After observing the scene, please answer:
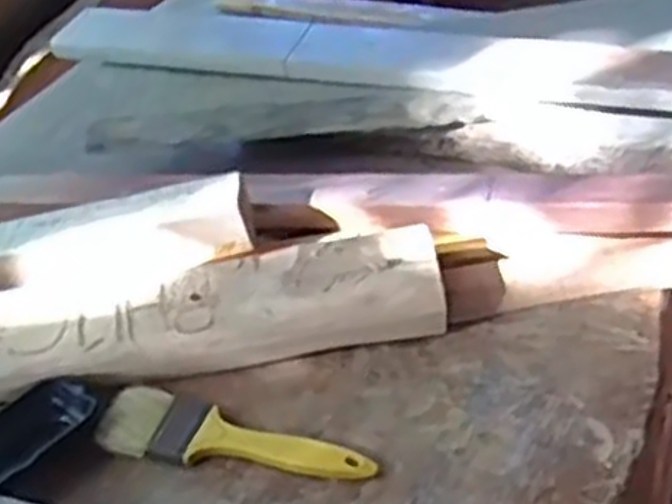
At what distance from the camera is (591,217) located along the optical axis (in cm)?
70.0

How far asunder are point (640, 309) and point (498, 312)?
0.099 meters

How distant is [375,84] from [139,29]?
25.2 centimetres

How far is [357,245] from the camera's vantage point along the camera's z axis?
27.11 inches

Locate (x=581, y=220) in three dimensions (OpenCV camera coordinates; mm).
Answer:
(178, -22, 702)

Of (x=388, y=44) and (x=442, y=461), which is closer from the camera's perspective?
(x=442, y=461)

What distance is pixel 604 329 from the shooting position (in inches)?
26.38

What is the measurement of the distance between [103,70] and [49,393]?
0.358 metres

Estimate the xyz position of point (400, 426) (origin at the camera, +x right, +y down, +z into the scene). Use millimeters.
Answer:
(41, 109, 623)

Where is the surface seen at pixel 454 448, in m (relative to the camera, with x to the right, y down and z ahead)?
(0.072, 0.119, 0.600)

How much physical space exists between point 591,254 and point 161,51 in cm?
44.1

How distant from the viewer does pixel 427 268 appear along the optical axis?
676mm

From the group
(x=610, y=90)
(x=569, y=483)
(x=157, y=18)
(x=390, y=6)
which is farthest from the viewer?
(x=390, y=6)

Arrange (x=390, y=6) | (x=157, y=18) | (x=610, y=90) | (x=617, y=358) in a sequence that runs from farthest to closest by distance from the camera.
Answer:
(x=390, y=6), (x=157, y=18), (x=610, y=90), (x=617, y=358)

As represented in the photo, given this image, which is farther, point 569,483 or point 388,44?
point 388,44

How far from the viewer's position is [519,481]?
579 millimetres

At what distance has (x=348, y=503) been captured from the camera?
58.3 cm

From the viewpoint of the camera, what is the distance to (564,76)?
78.0cm

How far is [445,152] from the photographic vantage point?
847mm

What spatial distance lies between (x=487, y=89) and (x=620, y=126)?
0.113 metres

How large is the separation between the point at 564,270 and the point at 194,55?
1.312 feet

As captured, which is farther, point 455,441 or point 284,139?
point 284,139

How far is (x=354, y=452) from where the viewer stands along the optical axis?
0.603m
